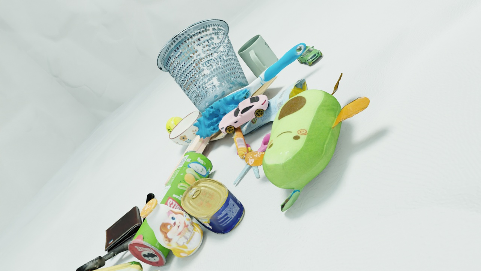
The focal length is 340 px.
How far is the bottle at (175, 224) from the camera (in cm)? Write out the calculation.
Opposite edges: (146, 203), (196, 251)
Real span ≈ 11.3 cm
Apparent span = √((196 - 146)² + (251 - 203)²) = 69 px
Depth = focal length · real span / apparent span = 340 · 11.3 / 69 = 55.7 cm
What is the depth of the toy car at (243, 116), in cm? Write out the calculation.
Opposite edges: (218, 127), (268, 99)
Real span ≈ 12.0 cm
Apparent span = √((268 - 218)² + (127 - 99)²) = 57 px
Depth = focal length · real span / apparent span = 340 · 12.0 / 57 = 71.6 cm
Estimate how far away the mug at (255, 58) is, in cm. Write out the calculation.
Opposite edges: (246, 42), (267, 68)
Real span ≈ 9.5 cm
Apparent span = √((267 - 246)² + (68 - 42)²) = 33 px
Depth = focal length · real span / apparent span = 340 · 9.5 / 33 = 97.9 cm
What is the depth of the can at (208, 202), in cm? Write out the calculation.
Opposite edges: (191, 184), (234, 227)
Real span ≈ 10.6 cm
Apparent span = √((234 - 191)² + (227 - 184)²) = 61 px
Depth = focal length · real span / apparent span = 340 · 10.6 / 61 = 59.1 cm
